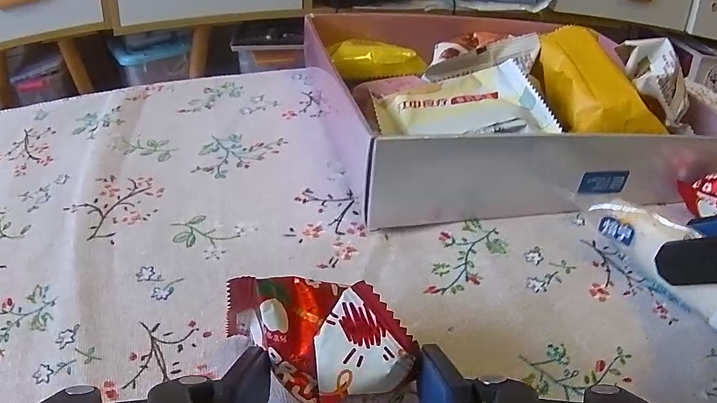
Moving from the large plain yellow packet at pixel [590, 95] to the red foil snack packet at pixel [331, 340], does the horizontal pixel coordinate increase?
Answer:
No
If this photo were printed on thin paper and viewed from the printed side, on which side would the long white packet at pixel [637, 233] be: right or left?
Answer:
Right
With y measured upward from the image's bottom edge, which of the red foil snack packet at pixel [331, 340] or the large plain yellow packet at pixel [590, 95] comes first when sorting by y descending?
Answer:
The large plain yellow packet
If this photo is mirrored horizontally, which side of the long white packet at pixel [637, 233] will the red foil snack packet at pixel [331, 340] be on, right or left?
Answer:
Right
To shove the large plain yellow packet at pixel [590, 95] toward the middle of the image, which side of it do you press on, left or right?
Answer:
Right
